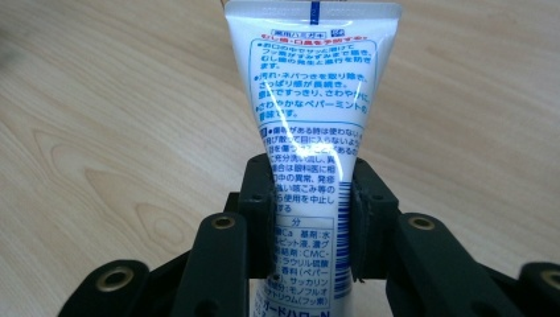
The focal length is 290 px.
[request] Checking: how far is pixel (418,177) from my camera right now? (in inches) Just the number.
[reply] 7.3
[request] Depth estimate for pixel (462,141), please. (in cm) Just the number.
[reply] 19.3
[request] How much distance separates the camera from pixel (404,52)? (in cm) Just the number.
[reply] 22.9
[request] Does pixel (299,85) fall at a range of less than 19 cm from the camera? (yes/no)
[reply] yes
